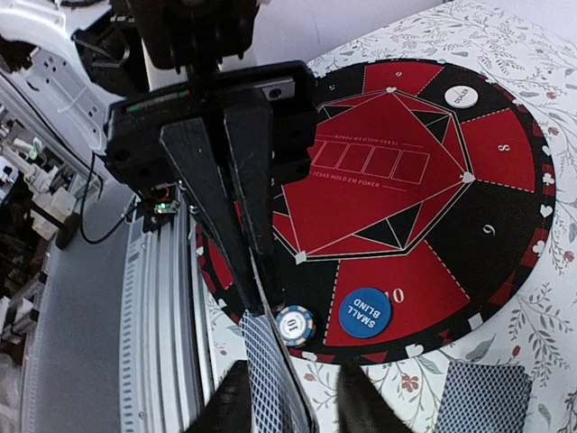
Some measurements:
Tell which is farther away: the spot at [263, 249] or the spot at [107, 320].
The spot at [107, 320]
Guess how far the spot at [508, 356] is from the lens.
188 millimeters
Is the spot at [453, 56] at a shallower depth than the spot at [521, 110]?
No
